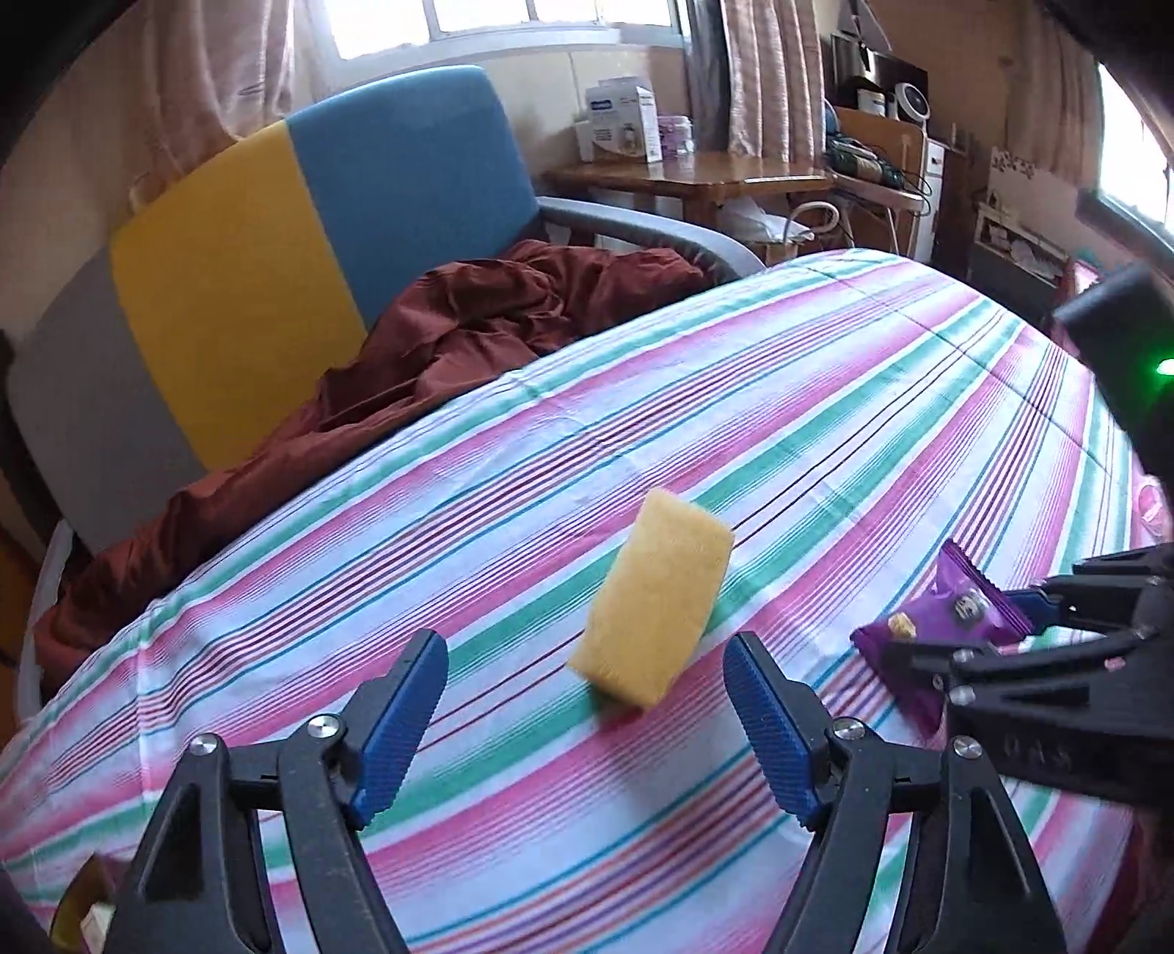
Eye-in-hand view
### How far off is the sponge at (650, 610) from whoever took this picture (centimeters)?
12.5 centimeters

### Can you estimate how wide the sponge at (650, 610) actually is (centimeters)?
3.2 centimeters

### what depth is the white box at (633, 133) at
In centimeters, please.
75.0 centimeters

